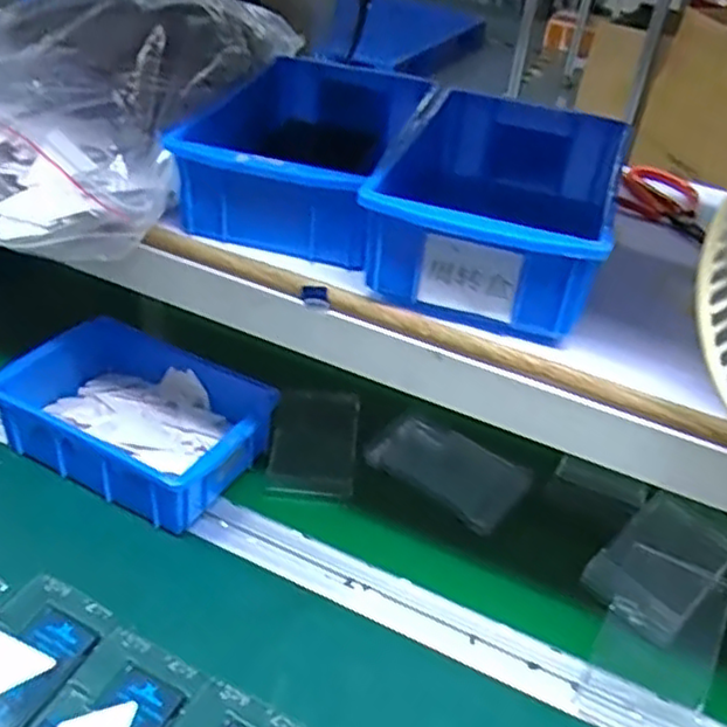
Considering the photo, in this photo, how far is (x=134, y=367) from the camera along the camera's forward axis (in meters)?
0.742

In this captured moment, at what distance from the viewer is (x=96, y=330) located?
0.683m

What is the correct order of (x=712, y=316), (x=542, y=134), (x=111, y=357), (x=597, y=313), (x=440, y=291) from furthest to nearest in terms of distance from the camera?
(x=111, y=357)
(x=542, y=134)
(x=597, y=313)
(x=440, y=291)
(x=712, y=316)

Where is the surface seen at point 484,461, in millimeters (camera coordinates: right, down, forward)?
(104, 84, 669)

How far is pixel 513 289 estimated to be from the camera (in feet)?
1.359

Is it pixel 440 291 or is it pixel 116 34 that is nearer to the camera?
pixel 440 291

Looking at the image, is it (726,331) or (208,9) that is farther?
(208,9)

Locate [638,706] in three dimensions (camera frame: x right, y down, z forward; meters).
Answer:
(0.180, 0.224, 0.508)

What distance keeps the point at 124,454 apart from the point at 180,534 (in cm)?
7.4

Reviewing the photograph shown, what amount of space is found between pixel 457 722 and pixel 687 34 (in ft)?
7.733

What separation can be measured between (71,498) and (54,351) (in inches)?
5.01

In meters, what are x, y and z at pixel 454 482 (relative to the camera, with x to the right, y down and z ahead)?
(0.075, 0.099, 0.647)

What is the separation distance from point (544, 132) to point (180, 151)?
0.248 meters

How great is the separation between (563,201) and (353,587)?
1.049ft

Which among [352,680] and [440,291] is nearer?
[440,291]

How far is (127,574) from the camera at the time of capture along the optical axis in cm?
57.8

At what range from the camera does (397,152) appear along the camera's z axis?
44.4cm

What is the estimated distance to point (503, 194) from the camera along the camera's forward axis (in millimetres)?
570

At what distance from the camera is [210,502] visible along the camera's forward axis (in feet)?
2.009

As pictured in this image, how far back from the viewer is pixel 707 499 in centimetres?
42.2

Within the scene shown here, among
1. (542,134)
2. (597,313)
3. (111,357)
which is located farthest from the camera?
(111,357)

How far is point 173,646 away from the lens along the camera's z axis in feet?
1.729

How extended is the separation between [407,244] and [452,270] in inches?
1.12
